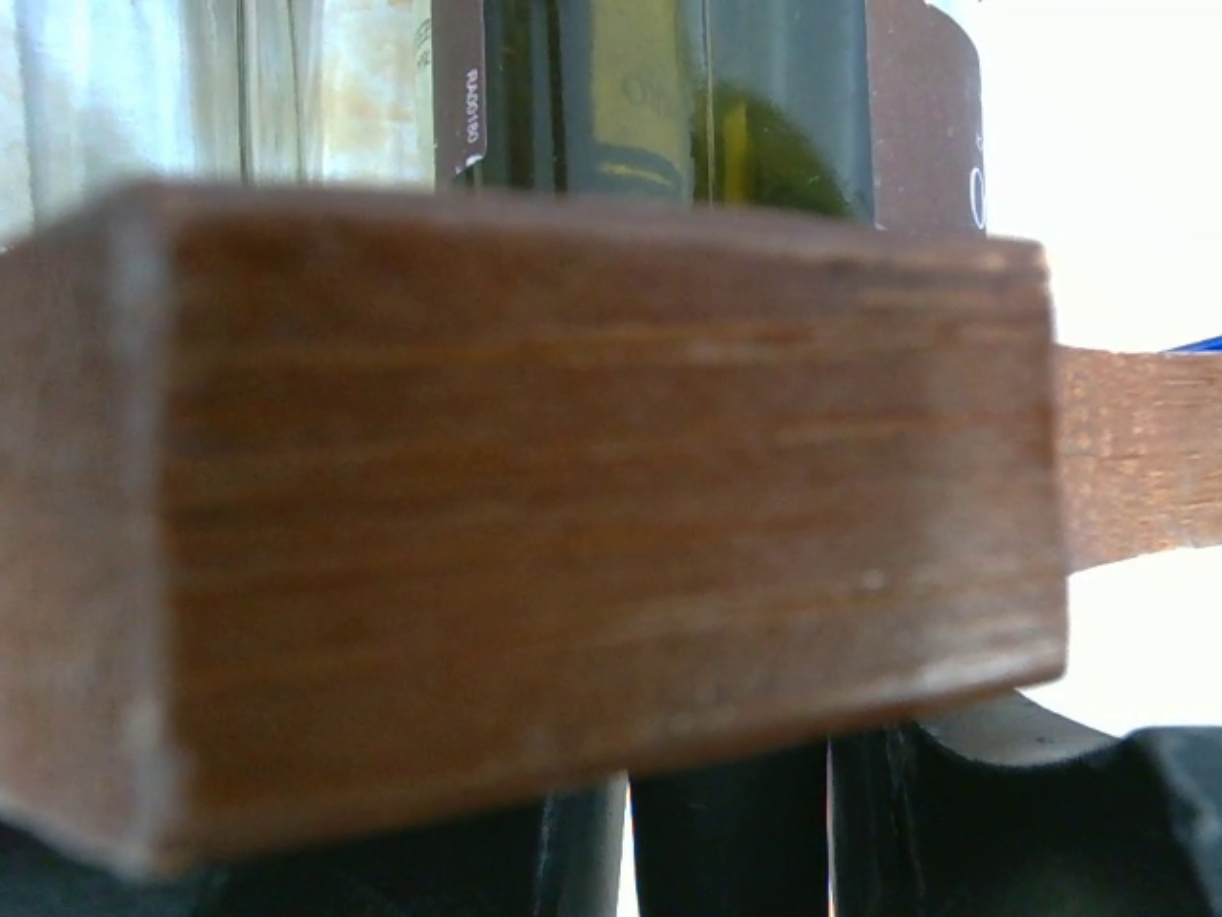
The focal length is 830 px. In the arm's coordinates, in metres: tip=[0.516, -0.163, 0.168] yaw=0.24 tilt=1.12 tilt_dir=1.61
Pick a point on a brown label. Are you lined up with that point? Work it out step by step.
Brown label: pixel (934, 132)
Going straight down, the gripper lands at: (564, 597)
Error right in the picture ≈ 0.000 m
Error up in the picture ≈ 0.048 m
Picture right, in the arm's axes = (cos(yaw), sin(yaw)) = (cos(0.24), sin(0.24)) = (0.971, 0.238)
Picture up, in the arm's axes = (-sin(yaw), cos(yaw)) = (-0.238, 0.971)
Move = error right × picture right + error up × picture up = 0.000 × (0.971, 0.238) + 0.048 × (-0.238, 0.971) = (-0.011, 0.047) m
New position = tip + move = (0.516, -0.163) + (-0.011, 0.047) = (0.505, -0.116) m
Distance to move = √((-0.011)² + 0.047²) = 0.048 m
Lined up (within 0.02 m)? 0.048 ≥ 0.02, so no
